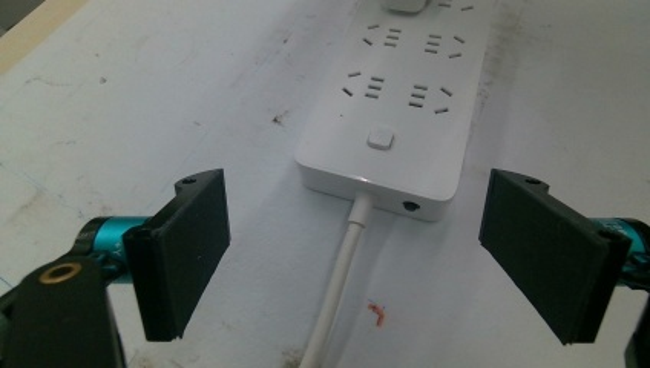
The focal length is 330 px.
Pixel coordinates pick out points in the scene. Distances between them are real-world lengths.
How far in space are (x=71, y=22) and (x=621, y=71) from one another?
1.448 feet

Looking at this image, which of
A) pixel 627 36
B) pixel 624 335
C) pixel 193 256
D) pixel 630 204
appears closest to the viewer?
pixel 193 256

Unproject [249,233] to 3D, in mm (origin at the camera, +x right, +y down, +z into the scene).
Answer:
(-44, 29, 193)

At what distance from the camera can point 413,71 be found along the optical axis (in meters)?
0.196

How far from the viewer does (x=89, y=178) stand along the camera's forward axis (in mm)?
223

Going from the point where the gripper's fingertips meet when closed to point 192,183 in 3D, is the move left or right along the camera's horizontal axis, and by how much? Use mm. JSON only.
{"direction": "left", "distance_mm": 47}

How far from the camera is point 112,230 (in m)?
0.078

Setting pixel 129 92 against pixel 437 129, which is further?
pixel 129 92

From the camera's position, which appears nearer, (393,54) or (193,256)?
(193,256)

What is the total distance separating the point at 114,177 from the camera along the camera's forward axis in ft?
0.728

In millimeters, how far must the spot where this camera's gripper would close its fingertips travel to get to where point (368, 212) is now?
65

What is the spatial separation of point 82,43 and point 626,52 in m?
0.420

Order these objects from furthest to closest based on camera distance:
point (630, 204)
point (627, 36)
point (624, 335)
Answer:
point (627, 36) → point (630, 204) → point (624, 335)

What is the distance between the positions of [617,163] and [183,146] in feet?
0.874

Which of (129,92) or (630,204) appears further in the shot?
(129,92)

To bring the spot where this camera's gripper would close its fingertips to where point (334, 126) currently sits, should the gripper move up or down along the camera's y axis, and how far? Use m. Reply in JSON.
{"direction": "up", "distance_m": 0.039}

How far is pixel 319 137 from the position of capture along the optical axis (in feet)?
0.596

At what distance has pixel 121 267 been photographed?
0.074 m

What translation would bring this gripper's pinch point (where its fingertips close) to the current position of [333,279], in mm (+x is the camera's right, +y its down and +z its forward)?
(-5, 41, 54)

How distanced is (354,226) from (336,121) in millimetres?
58

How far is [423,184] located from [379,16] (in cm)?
12.6

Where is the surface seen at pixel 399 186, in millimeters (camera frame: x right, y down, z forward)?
(37, 1, 164)

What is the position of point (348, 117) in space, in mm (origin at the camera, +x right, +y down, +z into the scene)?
(13, -37, 186)

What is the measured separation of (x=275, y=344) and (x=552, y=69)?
0.799ft

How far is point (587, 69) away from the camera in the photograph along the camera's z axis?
0.717 feet

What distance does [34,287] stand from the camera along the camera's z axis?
6.0cm

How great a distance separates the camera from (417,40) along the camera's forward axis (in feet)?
0.677
